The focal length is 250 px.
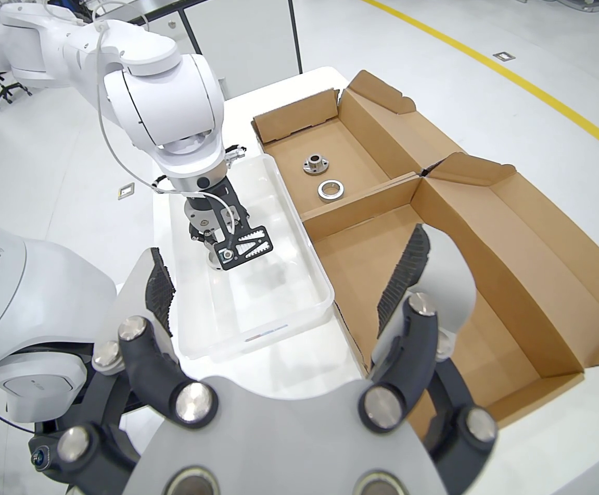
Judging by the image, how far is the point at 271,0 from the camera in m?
0.776

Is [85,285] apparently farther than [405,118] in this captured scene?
No

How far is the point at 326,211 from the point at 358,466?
0.360 m

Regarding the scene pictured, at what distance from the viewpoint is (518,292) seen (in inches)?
11.95

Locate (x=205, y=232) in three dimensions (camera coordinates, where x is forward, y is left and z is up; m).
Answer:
(0.366, 0.142, 0.022)

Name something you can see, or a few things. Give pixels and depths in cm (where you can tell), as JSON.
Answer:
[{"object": "flanged hub", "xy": [316, 166], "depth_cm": 52.1}, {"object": "flat ring", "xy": [331, 189]}, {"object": "clear tray", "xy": [246, 341]}]

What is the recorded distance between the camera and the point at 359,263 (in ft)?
1.359

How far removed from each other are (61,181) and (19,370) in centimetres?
217.7

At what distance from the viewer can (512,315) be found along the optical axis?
32.0cm

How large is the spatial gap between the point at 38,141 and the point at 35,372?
322.1 centimetres

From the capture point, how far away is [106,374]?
0.073 m

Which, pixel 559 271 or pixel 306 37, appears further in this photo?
pixel 306 37

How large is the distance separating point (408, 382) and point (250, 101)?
82.5cm

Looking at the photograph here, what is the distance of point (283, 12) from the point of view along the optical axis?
32.11 inches

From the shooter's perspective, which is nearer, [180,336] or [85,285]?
[180,336]

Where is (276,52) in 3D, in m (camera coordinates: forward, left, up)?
(0.916, 0.097, 0.760)

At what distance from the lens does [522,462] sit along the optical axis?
26.8cm

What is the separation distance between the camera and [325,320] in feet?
1.246
